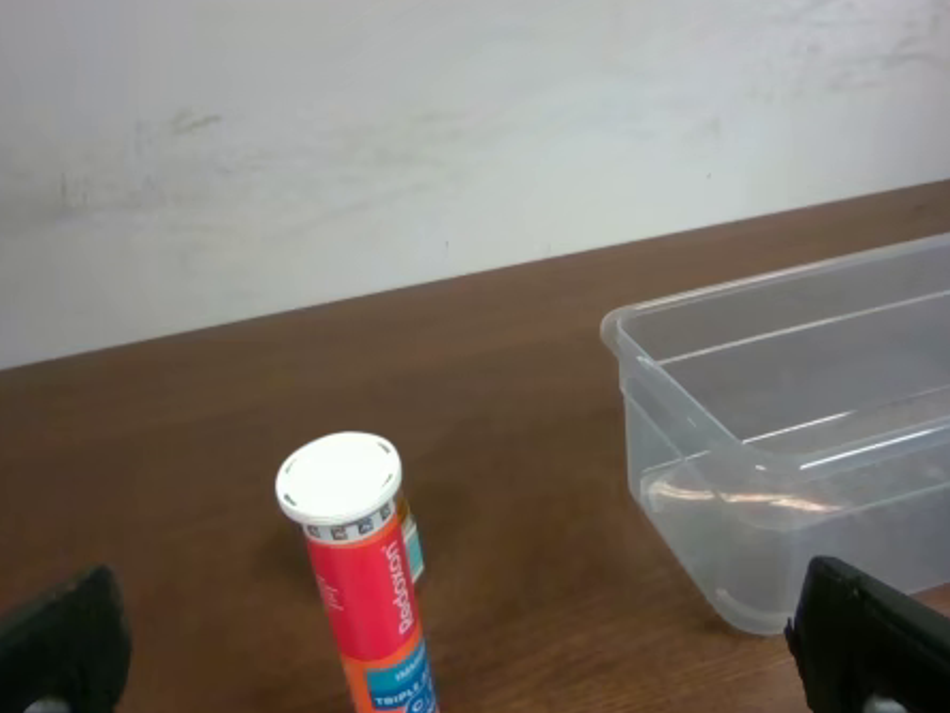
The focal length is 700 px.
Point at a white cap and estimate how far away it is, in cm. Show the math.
Pixel: (340, 477)
Opposite edges: (278, 478), (400, 478)
Apparent size = 400 - 278 = 122 px
Real size ≈ 3.3 cm
Depth = focal length × real size / apparent size = 700 × 3.3 / 122 = 18.9 cm
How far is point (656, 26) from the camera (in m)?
0.594
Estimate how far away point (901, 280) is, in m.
0.365
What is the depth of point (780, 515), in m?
0.243
